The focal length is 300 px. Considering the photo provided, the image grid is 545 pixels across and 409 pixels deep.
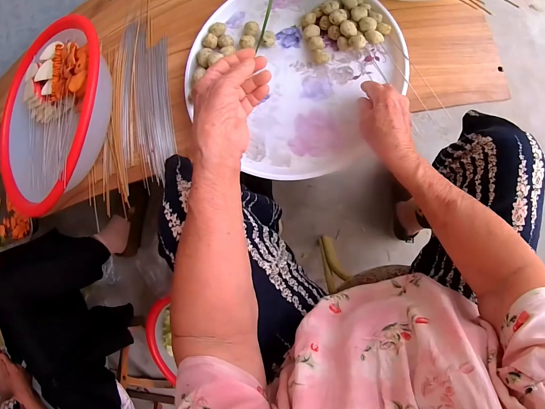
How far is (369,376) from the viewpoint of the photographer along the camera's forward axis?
24.1 cm

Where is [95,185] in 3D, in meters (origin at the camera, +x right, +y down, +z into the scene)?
(-0.361, -0.032, 0.531)

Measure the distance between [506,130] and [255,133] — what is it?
361 millimetres

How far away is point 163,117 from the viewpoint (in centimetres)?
49.2

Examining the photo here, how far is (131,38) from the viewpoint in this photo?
500mm

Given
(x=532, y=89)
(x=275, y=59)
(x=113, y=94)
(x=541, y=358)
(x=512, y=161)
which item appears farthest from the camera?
(x=532, y=89)

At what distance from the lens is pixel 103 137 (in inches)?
19.92

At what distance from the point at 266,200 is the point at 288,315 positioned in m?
0.180

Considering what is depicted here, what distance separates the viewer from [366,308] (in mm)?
338

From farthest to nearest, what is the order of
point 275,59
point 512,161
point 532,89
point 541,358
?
point 532,89 > point 275,59 > point 512,161 > point 541,358

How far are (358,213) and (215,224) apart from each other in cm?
52.1

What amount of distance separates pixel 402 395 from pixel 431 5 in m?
0.566

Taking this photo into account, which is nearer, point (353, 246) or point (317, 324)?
point (317, 324)

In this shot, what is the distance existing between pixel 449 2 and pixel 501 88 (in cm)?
18.4

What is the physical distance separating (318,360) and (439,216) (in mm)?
199

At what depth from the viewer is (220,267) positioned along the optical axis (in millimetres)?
282

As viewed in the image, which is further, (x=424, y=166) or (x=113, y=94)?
(x=113, y=94)

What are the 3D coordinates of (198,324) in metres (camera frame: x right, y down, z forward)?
(-0.077, 0.113, 0.271)

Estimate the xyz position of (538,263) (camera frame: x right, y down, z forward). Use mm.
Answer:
(253, 64, 207)

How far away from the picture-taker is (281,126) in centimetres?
45.6

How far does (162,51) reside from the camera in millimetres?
489

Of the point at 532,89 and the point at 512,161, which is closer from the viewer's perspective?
the point at 512,161

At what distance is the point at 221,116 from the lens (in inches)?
10.95
